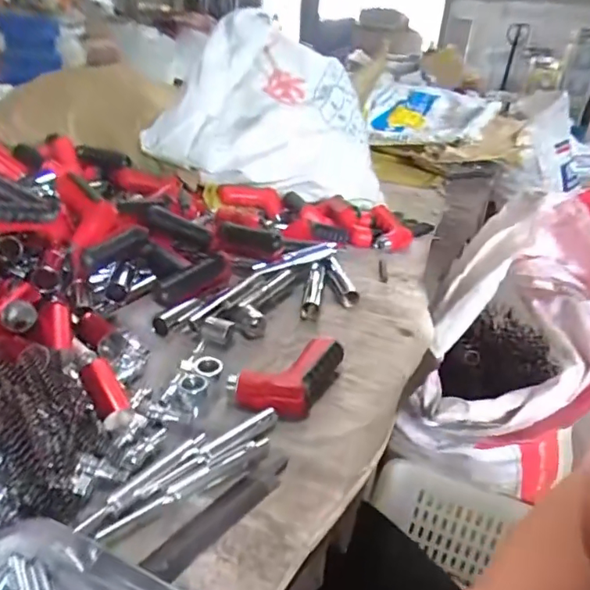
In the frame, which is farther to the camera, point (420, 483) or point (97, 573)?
point (420, 483)

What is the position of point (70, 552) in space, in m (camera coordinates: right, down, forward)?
(-0.148, 0.170, 0.337)

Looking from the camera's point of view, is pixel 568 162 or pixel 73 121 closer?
pixel 73 121

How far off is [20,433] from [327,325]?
0.380m

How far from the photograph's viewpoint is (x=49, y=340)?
497 mm

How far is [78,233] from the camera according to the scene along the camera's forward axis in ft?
2.249

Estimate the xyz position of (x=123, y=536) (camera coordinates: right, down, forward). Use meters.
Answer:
(-0.128, 0.181, 0.383)

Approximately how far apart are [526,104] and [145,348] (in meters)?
2.349

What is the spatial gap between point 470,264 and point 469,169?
0.801 metres

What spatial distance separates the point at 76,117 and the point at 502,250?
0.897 m

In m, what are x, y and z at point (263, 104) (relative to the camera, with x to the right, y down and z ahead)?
(-0.075, -0.458, 1.220)

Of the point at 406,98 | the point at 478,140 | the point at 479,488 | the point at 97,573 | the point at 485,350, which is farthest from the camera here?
the point at 406,98

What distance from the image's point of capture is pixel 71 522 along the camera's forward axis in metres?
0.396

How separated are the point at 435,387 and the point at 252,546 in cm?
44.4

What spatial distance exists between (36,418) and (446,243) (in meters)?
0.811

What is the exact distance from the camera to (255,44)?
3.947 feet

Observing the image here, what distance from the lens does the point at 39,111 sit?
1.137m

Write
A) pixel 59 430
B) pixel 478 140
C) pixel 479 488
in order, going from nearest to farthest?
pixel 59 430
pixel 479 488
pixel 478 140

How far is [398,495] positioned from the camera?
0.902 m

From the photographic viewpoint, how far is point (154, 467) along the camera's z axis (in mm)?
427

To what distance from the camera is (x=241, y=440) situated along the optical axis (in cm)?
45.9

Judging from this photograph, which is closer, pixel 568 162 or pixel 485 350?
pixel 485 350

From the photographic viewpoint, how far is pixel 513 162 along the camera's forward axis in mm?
1839
